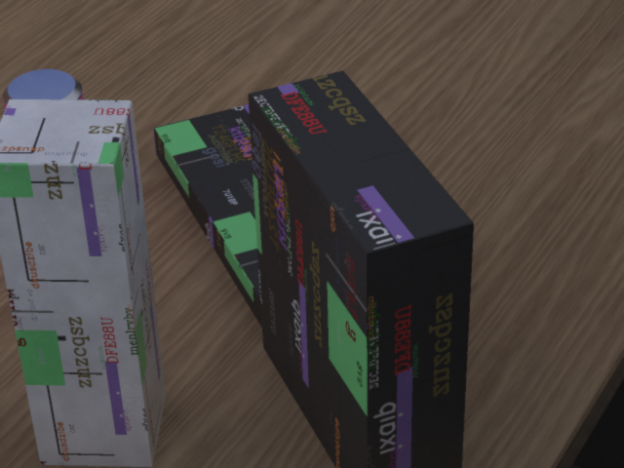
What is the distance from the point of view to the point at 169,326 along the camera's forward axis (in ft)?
3.351

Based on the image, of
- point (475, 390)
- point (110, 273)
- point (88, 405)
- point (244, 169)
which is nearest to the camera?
point (110, 273)

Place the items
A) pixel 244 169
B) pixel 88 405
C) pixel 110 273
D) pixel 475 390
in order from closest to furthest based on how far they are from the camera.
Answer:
pixel 110 273
pixel 88 405
pixel 475 390
pixel 244 169

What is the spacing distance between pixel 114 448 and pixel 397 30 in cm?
55.3

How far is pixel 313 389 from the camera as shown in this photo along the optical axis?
91.4 centimetres

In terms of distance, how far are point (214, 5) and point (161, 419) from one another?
0.532 meters

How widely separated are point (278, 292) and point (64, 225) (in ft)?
0.560

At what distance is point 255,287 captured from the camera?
101.1 cm

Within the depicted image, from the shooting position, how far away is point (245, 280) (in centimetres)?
102.5

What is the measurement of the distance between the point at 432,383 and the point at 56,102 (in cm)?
25.7

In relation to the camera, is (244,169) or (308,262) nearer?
(308,262)

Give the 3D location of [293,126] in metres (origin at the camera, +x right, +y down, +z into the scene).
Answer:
(-0.010, -0.060, 0.852)

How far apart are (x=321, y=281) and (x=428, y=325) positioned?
0.071 metres

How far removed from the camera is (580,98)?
1.232 meters

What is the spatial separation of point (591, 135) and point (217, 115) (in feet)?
0.959

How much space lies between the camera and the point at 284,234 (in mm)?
886

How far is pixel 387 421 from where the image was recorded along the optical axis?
837 millimetres

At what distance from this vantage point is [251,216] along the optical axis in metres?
1.074

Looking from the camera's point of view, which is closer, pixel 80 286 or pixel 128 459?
pixel 80 286

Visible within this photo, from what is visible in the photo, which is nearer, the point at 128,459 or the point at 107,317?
the point at 107,317

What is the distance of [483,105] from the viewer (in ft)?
4.028

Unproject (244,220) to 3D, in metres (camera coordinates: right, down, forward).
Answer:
(-0.048, -0.009, 1.070)

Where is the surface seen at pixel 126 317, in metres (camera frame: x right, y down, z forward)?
(-0.103, 0.046, 0.845)
